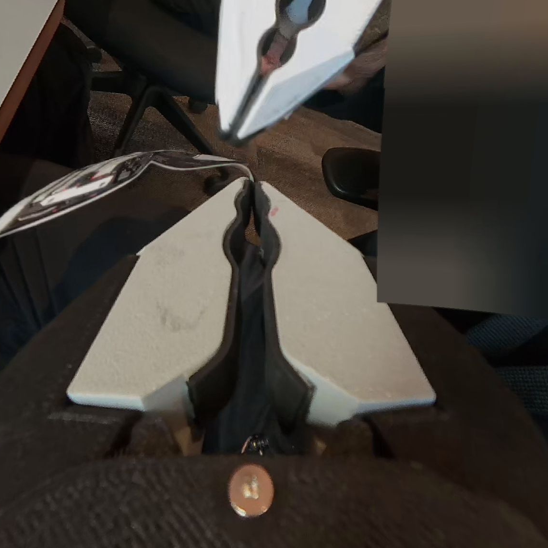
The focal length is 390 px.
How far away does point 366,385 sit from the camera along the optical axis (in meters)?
0.07

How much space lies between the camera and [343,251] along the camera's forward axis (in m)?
0.10

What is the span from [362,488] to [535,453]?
0.095ft

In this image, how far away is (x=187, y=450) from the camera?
8.1 centimetres

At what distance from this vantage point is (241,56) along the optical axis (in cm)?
13.5

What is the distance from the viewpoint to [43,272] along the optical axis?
31.6 cm

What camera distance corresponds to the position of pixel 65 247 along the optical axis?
32.1cm

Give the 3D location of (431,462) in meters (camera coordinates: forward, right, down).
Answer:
(0.062, 0.022, 0.026)

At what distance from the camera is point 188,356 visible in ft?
0.24

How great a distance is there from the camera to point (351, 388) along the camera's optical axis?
7.0 cm

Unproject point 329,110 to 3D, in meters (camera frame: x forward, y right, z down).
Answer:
(0.351, 0.052, -0.156)

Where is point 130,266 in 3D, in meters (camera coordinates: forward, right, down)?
(0.092, -0.035, -0.003)

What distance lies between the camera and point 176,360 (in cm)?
7.2
